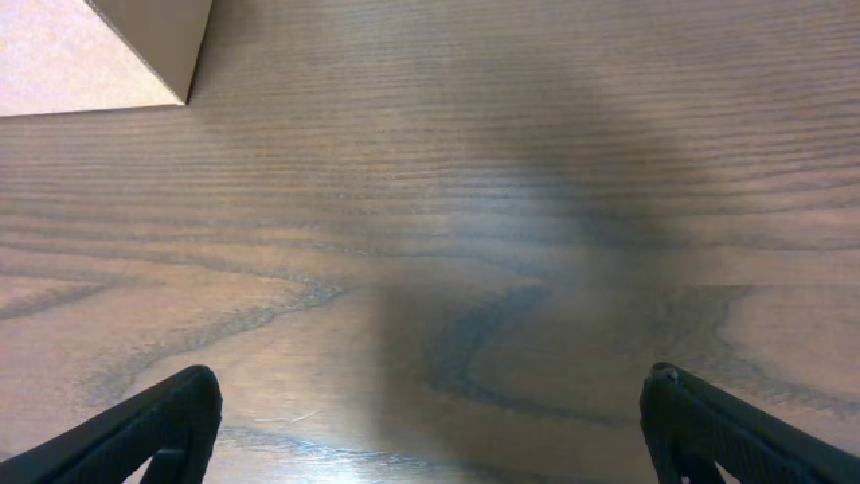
For the box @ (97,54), give the up-or-down offset from the gripper's boresight in the wrist image. Report lengths in mm.
Up: 66 millimeters
Side offset from my fingertips to the box (mm)?
Left: 151 millimeters
How far does the arm still need to advance before the fingertips are even with the box (mm)?
~141 millimeters
